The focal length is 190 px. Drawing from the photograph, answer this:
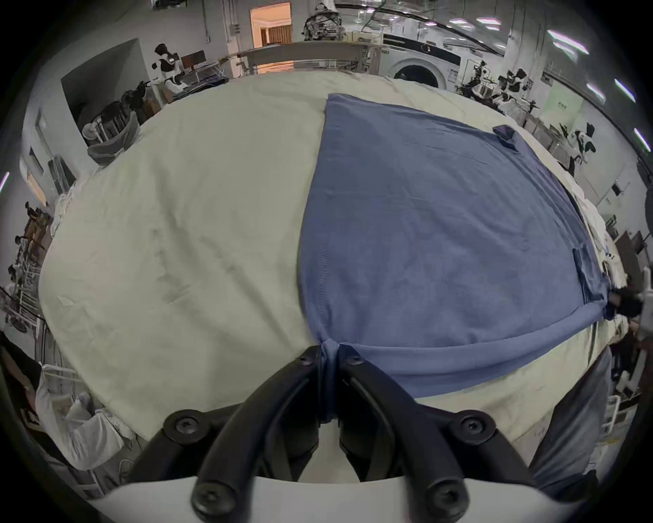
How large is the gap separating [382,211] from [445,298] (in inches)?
4.08

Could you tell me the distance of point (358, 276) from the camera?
16.5cm

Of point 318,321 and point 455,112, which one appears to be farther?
point 455,112

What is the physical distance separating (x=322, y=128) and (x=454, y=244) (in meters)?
0.225

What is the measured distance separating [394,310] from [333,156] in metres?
0.176

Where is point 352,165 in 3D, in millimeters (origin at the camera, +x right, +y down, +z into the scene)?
(28, -106, 196)

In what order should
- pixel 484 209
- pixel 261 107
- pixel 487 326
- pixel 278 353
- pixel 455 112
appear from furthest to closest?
pixel 455 112, pixel 261 107, pixel 484 209, pixel 487 326, pixel 278 353

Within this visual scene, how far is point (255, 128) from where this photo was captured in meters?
0.228

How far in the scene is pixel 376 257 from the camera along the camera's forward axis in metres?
0.171

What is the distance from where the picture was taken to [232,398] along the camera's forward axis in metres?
0.111

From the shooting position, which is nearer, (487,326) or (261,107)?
(487,326)

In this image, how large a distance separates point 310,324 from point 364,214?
109 mm

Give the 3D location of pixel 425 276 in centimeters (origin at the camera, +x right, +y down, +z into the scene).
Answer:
(9.3, 1.4, 16.8)

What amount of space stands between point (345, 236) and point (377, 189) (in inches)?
2.56

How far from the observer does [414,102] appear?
332 millimetres

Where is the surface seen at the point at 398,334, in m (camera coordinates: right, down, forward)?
(0.060, 0.061, 0.147)

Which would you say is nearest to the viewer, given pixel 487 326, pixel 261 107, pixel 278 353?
pixel 278 353

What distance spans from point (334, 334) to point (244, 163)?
0.648 ft

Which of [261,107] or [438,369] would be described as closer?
[438,369]

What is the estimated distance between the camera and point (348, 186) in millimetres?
186

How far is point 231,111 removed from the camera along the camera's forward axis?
27.5 centimetres

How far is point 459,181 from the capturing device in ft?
0.653

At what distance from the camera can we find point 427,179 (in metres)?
0.194
